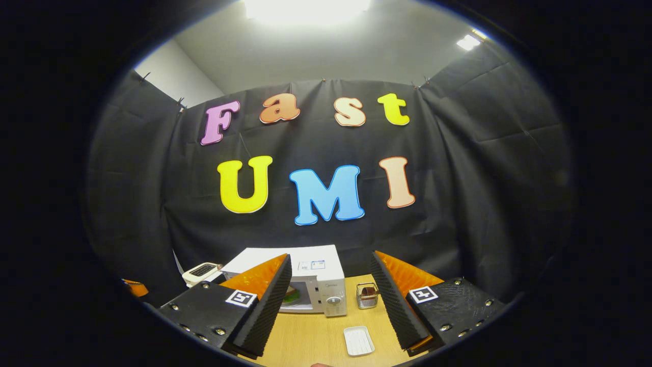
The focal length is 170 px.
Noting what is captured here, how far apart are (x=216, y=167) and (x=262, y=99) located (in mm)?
536

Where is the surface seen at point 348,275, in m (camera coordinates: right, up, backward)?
(0.116, -0.538, -0.750)

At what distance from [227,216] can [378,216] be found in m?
0.796

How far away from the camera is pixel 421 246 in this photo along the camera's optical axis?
2.553 feet

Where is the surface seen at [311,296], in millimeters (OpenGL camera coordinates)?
(-52, -412, -423)

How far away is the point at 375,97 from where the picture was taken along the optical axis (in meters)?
0.877

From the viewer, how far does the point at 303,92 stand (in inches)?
32.43

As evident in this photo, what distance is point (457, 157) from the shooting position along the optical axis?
2.319 ft

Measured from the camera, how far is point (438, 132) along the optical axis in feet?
2.664

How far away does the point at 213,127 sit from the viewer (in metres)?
0.733

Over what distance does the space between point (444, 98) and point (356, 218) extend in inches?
41.00

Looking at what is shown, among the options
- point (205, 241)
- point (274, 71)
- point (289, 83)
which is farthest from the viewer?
point (274, 71)

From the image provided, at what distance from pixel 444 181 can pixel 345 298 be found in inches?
34.33

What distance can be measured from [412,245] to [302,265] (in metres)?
0.651

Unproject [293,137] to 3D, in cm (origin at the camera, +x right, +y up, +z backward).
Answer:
(-17.7, 29.5, -79.8)

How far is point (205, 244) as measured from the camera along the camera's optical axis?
0.663m

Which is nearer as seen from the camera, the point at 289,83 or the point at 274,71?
the point at 289,83

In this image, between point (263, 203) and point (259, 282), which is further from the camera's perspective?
point (263, 203)

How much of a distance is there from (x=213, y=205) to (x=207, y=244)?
0.852ft

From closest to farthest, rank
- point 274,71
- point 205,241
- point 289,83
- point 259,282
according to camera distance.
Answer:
1. point 259,282
2. point 205,241
3. point 289,83
4. point 274,71

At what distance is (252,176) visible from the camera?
29.74 inches

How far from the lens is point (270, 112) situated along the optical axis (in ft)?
2.582

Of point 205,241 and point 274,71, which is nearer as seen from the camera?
point 205,241
